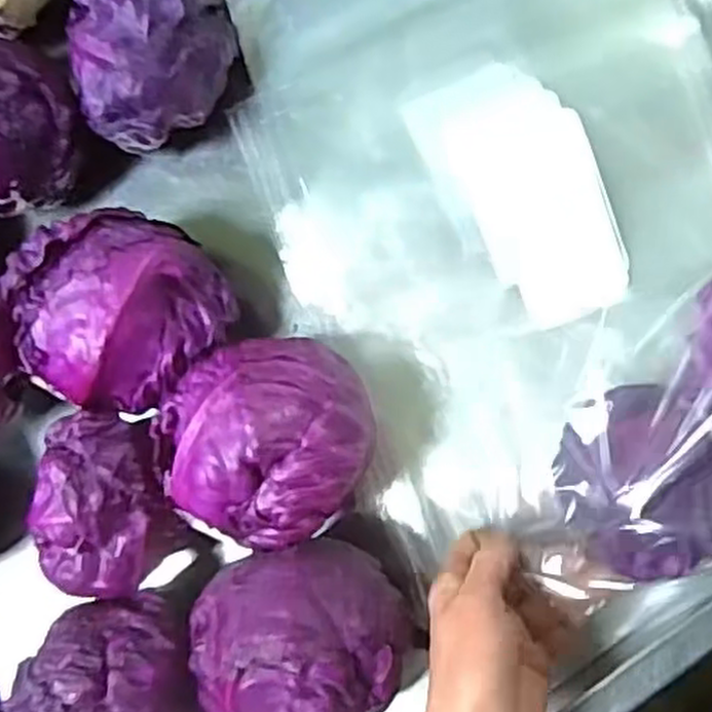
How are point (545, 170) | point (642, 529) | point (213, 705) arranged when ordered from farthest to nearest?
point (545, 170)
point (213, 705)
point (642, 529)

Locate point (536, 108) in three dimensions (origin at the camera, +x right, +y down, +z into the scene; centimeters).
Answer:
(10.3, -14.0, 43.6)

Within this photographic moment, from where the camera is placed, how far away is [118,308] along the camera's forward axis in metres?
0.411

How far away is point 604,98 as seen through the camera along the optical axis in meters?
0.427

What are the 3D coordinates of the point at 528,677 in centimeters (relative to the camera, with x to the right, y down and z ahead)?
(8.1, 14.9, 36.1)

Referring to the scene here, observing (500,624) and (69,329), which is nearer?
(500,624)

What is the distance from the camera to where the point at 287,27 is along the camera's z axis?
0.490m

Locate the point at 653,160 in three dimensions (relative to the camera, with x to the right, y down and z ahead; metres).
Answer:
(0.169, -0.110, 0.428)

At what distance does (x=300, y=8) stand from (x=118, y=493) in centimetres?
30.2

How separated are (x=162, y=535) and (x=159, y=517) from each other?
0.43 inches

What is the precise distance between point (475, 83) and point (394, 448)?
217mm

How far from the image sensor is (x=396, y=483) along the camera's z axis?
0.459 metres

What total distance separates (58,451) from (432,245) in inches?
8.90

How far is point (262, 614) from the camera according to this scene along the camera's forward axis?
1.234 feet

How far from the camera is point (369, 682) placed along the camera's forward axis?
1.257 feet

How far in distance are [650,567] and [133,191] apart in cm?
39.2

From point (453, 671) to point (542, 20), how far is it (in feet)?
1.155

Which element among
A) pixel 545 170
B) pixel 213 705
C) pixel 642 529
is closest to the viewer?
pixel 642 529

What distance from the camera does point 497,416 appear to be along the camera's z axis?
449mm

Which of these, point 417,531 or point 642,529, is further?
point 417,531

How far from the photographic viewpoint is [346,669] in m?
0.373

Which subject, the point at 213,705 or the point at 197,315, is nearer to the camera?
the point at 213,705

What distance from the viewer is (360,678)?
381 millimetres
